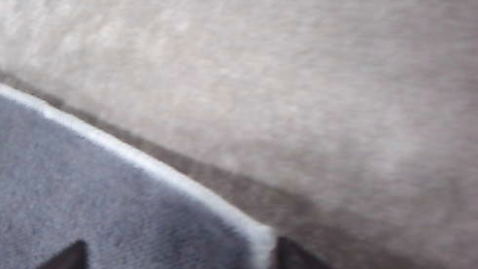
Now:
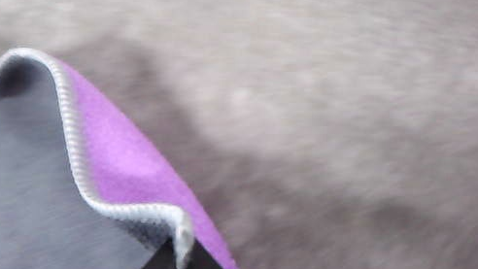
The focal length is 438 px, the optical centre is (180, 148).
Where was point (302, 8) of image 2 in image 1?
[225, 93]
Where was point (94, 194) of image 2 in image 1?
moved
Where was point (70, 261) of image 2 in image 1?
out of view
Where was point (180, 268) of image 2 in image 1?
on the gripper
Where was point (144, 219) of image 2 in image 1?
moved
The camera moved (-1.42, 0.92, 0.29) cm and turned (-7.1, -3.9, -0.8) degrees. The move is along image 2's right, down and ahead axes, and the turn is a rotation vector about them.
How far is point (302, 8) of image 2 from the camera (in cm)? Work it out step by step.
In image 1: (225, 93)
Lens distortion: small
With the camera's turn undone = (225, 93) rotated by (7.1, 3.9, 0.8) degrees = (258, 37)
Shift in x = 258 - 302 = -44 px
Pixels from centre = 258 - 180 = 78 px
Depth = (focal length * move right - pixels from centre * move ahead) / shift = (438 * (-1.42) - 78 * 0.29) / (-44) = (-621.96 - 22.62) / (-44) = -644.58 / (-44) = 14.6 cm
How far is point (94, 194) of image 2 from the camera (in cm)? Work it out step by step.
In image 1: it moved, so can't triangulate
Depth: about 15.1 cm
